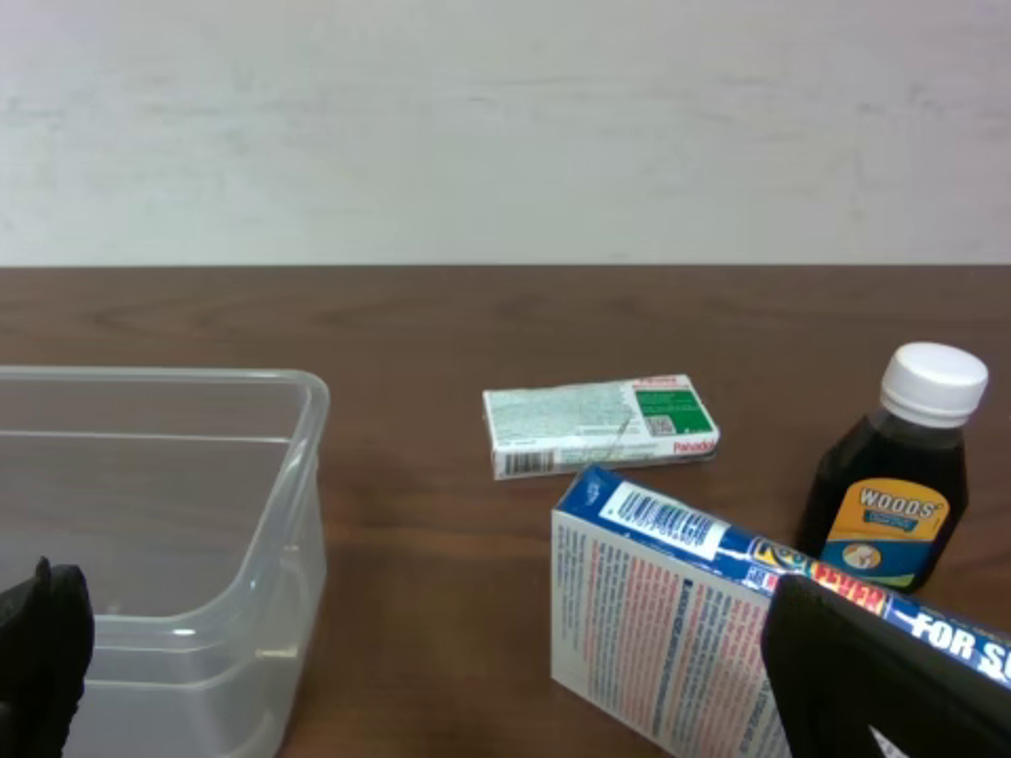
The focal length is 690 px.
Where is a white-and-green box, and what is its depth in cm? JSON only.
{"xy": [603, 428], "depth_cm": 36.3}
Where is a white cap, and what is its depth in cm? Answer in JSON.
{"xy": [934, 384], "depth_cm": 24.2}
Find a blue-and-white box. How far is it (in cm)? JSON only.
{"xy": [683, 611], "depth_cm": 19.7}
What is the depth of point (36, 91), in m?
0.55
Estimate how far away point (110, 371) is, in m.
0.29
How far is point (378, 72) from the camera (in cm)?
51.4
